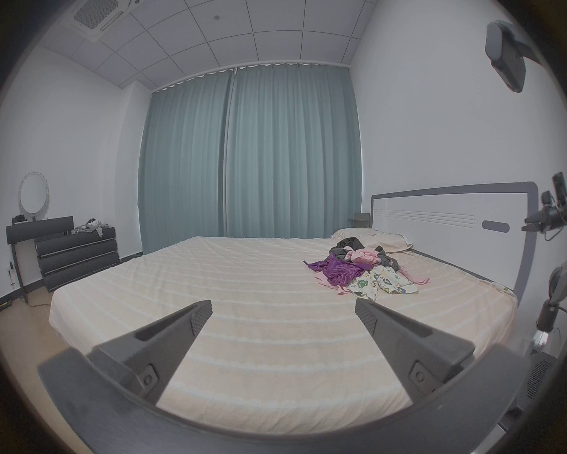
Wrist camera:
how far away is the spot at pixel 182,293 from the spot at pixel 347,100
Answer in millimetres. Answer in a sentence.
A string stretched from the spot at pixel 347,100 to the spot at pixel 182,293 would measure 2635 millimetres.

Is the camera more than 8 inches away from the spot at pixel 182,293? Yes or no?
Yes.

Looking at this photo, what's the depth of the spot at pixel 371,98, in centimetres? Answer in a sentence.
Seen from the camera, the spot at pixel 371,98 lies at a depth of 128.4 centimetres.

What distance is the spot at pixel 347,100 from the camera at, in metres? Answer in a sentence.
From the viewpoint of this photo, the spot at pixel 347,100 is 1.637 metres away.

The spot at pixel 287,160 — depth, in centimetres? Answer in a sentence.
The estimated depth of the spot at pixel 287,160 from the camera is 175.7 centimetres.

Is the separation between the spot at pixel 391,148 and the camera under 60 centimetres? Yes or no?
No.

